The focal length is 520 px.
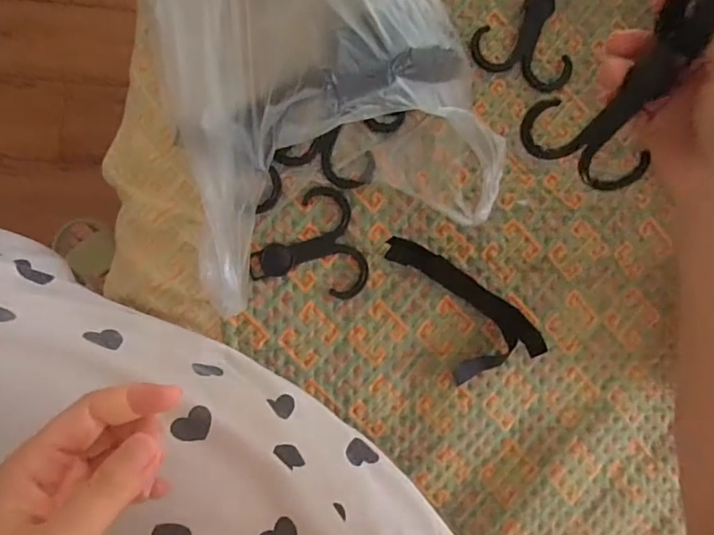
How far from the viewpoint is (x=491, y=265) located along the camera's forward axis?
0.455m

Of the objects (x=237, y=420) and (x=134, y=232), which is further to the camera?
(x=134, y=232)

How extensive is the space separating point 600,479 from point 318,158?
37.4 cm

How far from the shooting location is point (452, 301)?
1.479ft

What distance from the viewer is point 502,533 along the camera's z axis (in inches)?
17.88

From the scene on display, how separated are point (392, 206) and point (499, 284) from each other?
0.116m

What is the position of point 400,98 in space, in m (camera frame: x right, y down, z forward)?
(0.029, -0.114, 0.354)

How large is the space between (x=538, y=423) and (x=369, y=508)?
7.81 inches

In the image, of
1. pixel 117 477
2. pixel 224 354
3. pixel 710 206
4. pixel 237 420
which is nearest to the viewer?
pixel 117 477

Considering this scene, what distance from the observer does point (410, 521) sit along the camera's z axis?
1.175 ft

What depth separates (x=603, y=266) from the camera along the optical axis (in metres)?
0.477

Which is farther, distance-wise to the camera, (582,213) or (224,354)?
(582,213)

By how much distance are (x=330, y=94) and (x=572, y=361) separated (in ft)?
1.038

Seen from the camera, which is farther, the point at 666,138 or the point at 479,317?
the point at 479,317

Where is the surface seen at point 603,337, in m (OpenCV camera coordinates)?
(0.221, 0.063, 0.479)

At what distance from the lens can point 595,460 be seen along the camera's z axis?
1.540 ft

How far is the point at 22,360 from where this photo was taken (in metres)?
0.297

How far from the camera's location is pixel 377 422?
0.453m

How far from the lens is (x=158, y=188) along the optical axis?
43.5 centimetres

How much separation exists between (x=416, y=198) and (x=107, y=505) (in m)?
0.328

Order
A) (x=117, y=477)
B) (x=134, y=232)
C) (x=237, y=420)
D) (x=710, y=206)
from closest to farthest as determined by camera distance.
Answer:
(x=117, y=477) < (x=710, y=206) < (x=237, y=420) < (x=134, y=232)

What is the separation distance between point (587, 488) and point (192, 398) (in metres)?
0.355

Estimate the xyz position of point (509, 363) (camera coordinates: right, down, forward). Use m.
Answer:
(0.132, 0.084, 0.459)
